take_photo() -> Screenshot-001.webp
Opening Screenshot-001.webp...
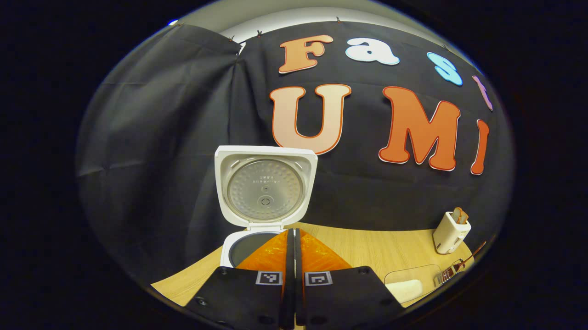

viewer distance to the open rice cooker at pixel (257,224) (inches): 15.2
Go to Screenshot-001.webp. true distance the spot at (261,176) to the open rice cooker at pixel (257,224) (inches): 6.9
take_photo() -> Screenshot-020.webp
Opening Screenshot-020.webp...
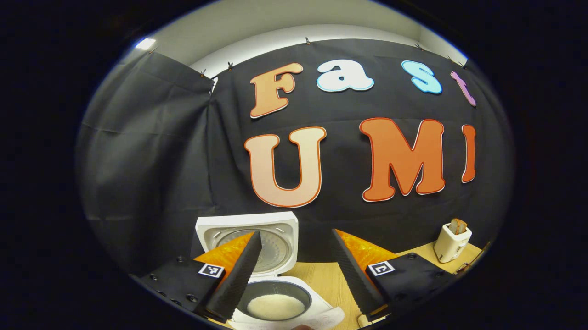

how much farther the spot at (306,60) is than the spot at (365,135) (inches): 4.9
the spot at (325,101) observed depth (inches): 19.4
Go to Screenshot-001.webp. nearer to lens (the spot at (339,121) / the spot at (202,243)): spot at (339,121)
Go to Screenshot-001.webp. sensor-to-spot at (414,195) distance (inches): 16.6
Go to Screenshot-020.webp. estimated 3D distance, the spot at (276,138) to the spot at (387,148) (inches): 15.9
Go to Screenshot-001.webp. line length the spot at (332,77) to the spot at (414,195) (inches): 24.3
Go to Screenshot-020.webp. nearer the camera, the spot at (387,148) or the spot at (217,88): spot at (387,148)
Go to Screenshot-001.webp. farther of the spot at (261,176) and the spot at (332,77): spot at (332,77)
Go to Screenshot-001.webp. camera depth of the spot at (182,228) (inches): 20.0
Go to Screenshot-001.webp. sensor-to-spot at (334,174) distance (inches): 20.9
